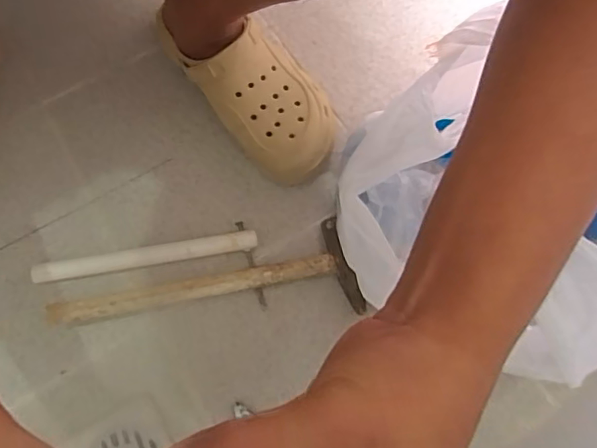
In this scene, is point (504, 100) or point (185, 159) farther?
point (185, 159)

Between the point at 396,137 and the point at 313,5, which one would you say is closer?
the point at 396,137

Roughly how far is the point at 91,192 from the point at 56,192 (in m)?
0.040

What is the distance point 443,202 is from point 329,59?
41.3 centimetres

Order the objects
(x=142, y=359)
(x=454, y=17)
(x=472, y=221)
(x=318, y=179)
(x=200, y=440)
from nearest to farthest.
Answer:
(x=200, y=440) → (x=472, y=221) → (x=142, y=359) → (x=318, y=179) → (x=454, y=17)

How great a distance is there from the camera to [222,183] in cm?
57.6

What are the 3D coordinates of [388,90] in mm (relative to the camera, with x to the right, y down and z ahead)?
(110, -167, 621)

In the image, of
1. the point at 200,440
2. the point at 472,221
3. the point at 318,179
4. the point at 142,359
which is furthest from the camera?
the point at 318,179

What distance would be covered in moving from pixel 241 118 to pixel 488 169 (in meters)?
0.337

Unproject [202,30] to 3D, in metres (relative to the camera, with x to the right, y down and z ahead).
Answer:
(-0.099, -0.199, 0.490)

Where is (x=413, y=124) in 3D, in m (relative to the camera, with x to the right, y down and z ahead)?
(0.085, -0.076, 0.382)

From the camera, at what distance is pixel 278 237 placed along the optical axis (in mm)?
569

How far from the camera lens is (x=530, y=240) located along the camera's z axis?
0.748ft

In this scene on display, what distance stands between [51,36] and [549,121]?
59.7cm

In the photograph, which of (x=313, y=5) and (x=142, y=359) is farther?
(x=313, y=5)

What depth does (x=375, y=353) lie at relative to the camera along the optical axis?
20.3 cm

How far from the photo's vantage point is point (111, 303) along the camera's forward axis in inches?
19.53

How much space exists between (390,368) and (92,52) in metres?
0.572

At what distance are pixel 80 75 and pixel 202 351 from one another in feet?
1.205

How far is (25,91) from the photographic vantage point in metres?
0.578

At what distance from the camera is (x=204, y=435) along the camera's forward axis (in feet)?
0.604

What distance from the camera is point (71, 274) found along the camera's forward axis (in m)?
0.521

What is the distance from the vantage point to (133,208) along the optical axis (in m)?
0.561
